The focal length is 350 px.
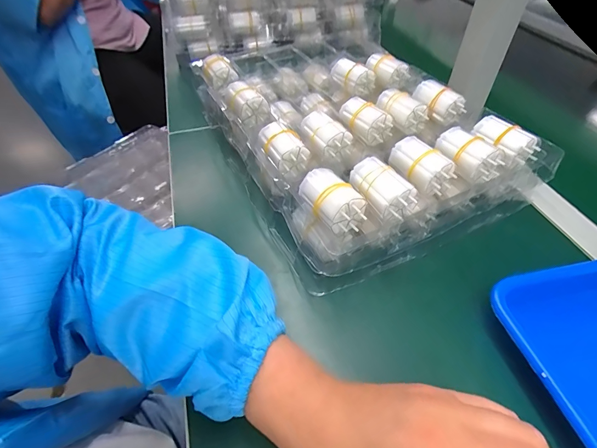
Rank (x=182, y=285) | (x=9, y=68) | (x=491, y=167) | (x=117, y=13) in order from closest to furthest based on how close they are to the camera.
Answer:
(x=182, y=285), (x=491, y=167), (x=117, y=13), (x=9, y=68)

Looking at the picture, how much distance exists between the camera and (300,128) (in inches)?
15.56

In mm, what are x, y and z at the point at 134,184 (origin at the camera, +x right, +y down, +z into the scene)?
(-372, -89, 787)

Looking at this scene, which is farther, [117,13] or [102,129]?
[102,129]

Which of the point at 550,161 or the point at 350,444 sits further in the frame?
the point at 550,161

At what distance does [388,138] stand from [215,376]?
309 millimetres

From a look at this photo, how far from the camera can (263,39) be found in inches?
27.04

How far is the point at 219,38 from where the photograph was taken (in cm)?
67.7

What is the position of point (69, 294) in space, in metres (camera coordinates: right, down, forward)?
(-0.158, 0.048, 0.238)

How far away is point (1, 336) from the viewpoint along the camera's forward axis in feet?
0.62

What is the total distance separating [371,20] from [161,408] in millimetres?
739

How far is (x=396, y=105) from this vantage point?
0.40m

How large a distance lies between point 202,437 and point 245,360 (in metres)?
0.07

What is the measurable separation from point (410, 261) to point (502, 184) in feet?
0.41

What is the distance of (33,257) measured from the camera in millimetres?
211

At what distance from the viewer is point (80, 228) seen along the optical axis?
25.1 centimetres

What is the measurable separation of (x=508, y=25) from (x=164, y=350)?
49.9 cm

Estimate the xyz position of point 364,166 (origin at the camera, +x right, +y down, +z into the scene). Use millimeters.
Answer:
(62, -54, 326)

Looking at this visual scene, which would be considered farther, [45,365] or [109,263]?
[109,263]

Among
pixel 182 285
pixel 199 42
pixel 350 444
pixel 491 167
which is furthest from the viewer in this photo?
pixel 199 42

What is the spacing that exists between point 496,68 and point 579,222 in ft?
0.71

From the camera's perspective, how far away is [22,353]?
199mm

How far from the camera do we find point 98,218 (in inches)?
10.51
